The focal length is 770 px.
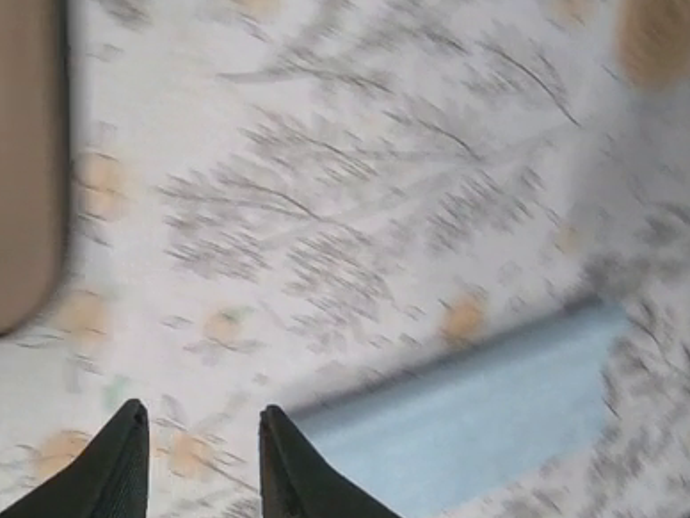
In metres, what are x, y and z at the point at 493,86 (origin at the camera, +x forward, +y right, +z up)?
(0.246, 0.043, 0.052)

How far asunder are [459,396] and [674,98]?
0.419 feet

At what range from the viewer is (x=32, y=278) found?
0.140 metres

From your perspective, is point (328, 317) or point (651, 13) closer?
point (328, 317)

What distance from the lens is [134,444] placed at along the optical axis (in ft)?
0.380

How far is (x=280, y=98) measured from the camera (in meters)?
0.208

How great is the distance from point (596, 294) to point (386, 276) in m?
0.099

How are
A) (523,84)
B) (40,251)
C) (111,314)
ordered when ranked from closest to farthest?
(40,251) < (111,314) < (523,84)

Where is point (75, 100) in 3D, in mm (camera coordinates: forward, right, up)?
(177, -64, 38)

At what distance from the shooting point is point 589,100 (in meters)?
0.270

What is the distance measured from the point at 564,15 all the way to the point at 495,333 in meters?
0.105

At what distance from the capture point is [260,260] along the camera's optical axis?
21.8cm

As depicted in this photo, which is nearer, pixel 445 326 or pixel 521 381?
pixel 445 326

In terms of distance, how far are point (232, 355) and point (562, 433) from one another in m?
0.158

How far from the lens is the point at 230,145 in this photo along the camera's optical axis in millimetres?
203

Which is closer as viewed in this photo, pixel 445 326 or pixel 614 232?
pixel 445 326

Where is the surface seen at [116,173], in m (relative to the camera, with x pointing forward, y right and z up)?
(0.188, -0.057, 0.022)

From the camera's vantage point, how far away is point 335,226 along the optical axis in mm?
229

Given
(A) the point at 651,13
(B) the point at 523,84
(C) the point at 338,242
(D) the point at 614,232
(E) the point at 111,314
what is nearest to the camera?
(E) the point at 111,314

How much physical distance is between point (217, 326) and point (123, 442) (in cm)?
10.3

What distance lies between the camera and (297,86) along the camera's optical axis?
20.9 centimetres

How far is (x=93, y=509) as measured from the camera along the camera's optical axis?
0.087 metres

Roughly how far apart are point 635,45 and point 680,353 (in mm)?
136
